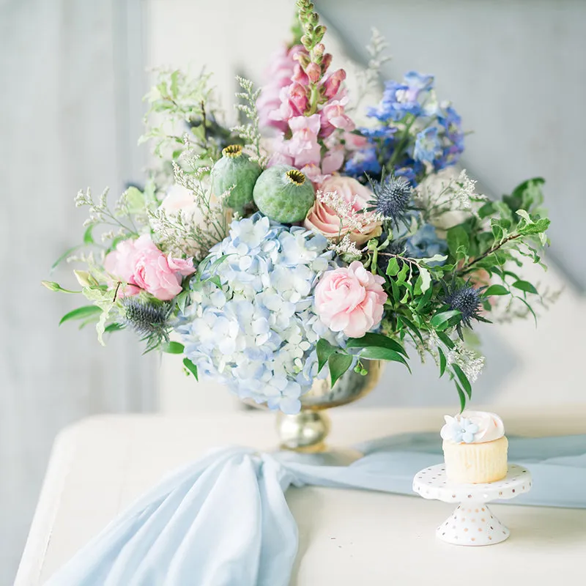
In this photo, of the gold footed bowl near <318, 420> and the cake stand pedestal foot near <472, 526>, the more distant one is the gold footed bowl.
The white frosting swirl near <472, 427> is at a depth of 0.964 m.
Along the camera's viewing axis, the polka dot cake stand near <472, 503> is 0.976 m out.
